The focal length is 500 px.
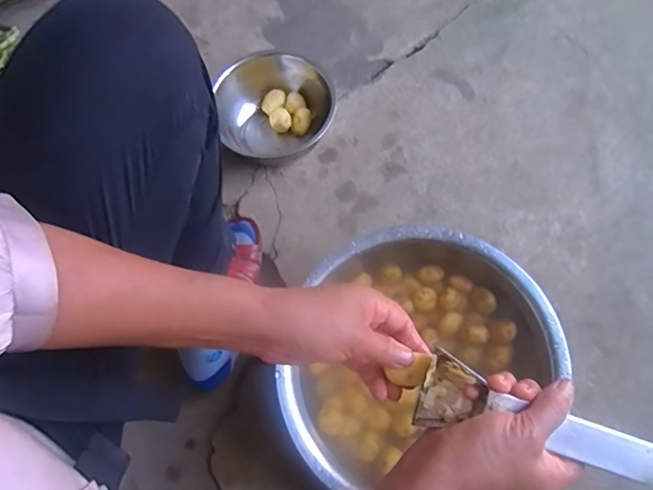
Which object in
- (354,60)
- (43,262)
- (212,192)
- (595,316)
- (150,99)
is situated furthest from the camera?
(354,60)

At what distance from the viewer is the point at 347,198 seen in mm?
767

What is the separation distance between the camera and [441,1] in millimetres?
886

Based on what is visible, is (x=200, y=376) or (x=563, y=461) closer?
(x=563, y=461)

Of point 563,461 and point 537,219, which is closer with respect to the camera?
point 563,461

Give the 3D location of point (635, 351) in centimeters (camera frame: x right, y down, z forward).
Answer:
(44.1, 15.2, 69.9)

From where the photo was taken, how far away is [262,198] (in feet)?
2.53

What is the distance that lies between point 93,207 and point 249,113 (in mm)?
497

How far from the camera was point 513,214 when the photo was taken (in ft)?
2.49

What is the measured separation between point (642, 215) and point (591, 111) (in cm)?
19.0

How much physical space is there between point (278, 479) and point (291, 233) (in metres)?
0.34

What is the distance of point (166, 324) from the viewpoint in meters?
0.32

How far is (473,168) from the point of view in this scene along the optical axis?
78.4 cm

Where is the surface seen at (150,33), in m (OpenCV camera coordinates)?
(-0.116, -0.140, 0.333)

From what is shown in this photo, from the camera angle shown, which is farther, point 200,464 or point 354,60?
point 354,60

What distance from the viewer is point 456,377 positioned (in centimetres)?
36.7

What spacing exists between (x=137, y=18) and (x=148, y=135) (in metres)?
0.07

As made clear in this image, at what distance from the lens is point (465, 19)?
0.87 meters

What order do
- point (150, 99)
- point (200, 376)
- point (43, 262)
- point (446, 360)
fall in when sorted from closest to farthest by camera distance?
point (43, 262)
point (150, 99)
point (446, 360)
point (200, 376)

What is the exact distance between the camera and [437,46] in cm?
85.3

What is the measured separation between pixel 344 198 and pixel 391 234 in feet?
0.52

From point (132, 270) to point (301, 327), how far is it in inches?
4.55

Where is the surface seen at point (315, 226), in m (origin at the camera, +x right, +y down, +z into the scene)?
(-0.017, -0.028, 0.755)
